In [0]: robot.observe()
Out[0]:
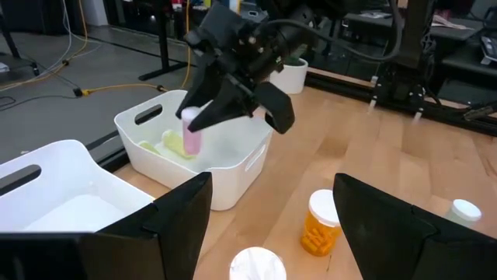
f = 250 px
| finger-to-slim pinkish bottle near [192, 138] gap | 23.1 cm. |
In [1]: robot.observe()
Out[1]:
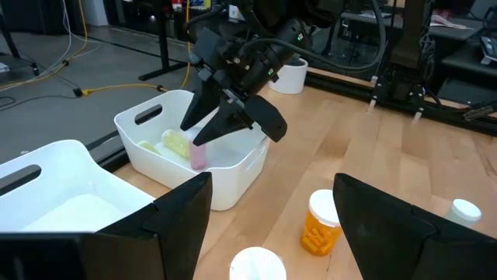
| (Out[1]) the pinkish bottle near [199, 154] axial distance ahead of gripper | 23.7 cm. |
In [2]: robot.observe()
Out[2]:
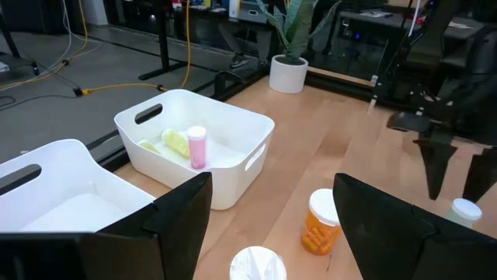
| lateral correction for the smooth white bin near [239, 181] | Left. |
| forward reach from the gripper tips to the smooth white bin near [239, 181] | 17.7 cm. |
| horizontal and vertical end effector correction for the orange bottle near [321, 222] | 6.1 cm right; 10.6 cm down. |
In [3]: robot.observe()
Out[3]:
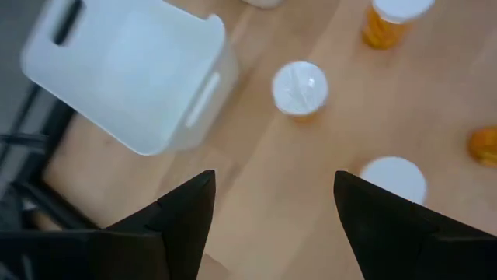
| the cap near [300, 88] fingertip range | 11.7 cm. |
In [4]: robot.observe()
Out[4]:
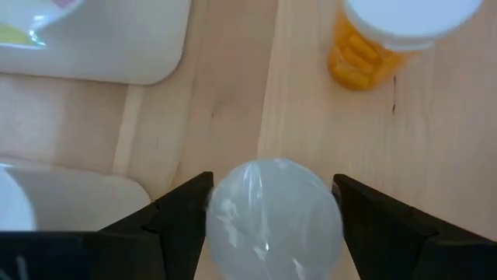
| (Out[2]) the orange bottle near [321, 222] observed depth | 25.2 cm. |
